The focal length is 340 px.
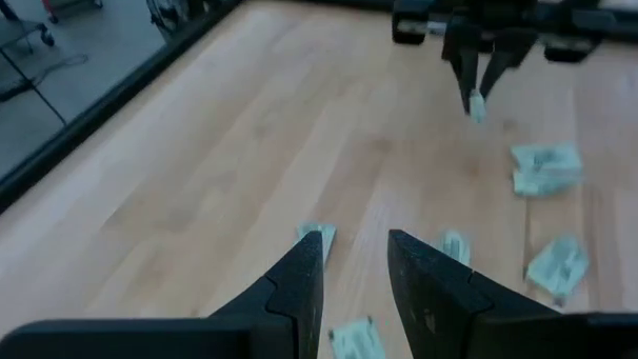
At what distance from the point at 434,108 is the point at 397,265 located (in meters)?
0.353

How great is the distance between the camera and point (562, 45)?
0.303 metres

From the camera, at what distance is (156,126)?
1.380 ft

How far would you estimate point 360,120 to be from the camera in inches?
15.91

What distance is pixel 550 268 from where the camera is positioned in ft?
0.892

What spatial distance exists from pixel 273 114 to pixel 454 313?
0.382 m

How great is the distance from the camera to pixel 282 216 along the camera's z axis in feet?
1.071

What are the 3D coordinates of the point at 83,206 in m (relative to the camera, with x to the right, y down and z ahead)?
(-0.243, 0.028, 0.350)

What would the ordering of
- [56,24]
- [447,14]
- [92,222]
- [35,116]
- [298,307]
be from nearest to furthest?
[298,307] → [447,14] → [92,222] → [35,116] → [56,24]

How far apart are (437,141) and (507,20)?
5.12 inches

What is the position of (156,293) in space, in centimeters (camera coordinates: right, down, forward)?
(-13.7, 9.6, 28.6)

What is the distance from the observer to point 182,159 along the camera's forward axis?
383 mm

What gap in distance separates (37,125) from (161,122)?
1941mm

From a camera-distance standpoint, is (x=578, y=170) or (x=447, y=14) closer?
(x=447, y=14)

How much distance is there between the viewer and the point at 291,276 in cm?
7.4

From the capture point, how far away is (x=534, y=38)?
0.287m

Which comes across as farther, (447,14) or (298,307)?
(447,14)

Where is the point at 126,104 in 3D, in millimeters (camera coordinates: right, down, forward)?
(-257, -100, 454)

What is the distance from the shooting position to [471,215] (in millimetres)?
314

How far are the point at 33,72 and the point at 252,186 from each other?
2.619 m

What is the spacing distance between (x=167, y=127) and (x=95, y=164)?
8.9 centimetres

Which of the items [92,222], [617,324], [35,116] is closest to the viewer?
[617,324]

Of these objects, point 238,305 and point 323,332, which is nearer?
point 238,305
